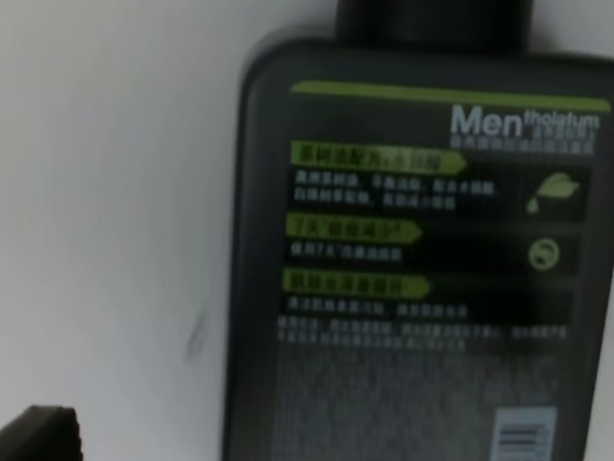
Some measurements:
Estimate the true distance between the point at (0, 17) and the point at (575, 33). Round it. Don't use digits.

Ten centimetres

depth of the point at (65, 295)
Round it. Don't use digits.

Sixteen centimetres

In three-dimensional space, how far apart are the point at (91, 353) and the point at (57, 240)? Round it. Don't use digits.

Two centimetres

